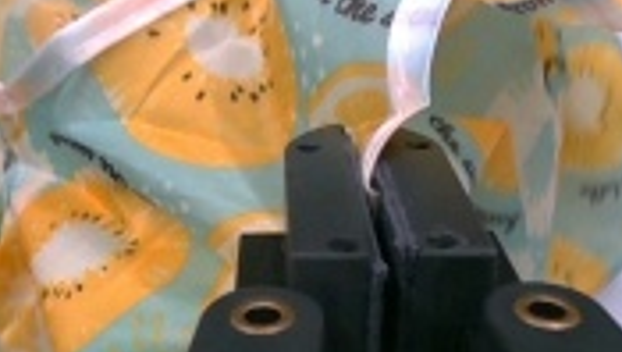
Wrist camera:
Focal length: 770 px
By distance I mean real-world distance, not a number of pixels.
The point at (417, 289) from the point at (570, 254), distance? -> 20.1 centimetres
Camera-to-point at (506, 296) range? -> 7.6 centimetres
Quick one: depth of the point at (570, 254)? -> 26.5 centimetres
what depth is the point at (69, 332) at -> 19.3 centimetres
How far is the point at (417, 289) from where the picture was taken? -> 8.0 centimetres
Say which is more distant from the camera: the point at (392, 161) or the point at (282, 307). -> The point at (392, 161)
Could you work out the distance between the point at (69, 332) and the point at (442, 282)? -> 13.9 centimetres
How far does the camera sit from the point at (442, 282)? -> 7.9 centimetres
